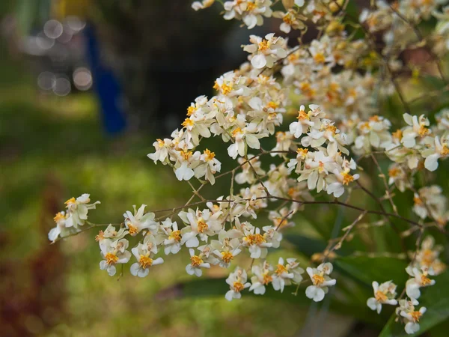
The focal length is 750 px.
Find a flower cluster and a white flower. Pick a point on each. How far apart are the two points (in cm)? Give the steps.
Flower cluster: at (412, 285), depth ≈ 26.8 cm
White flower: at (198, 226), depth ≈ 25.0 cm
Gap across the image ≈ 8.0 cm
Depth gap = 26.8 - 25.0 = 1.8 cm
Total distance = √(gap across the image² + depth gap²) = √(8.0² + 1.8²) = 8.2 cm
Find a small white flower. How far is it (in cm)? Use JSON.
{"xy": [319, 281], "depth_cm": 25.7}
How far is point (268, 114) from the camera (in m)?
0.268
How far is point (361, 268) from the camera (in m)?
0.318
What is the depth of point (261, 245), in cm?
25.5
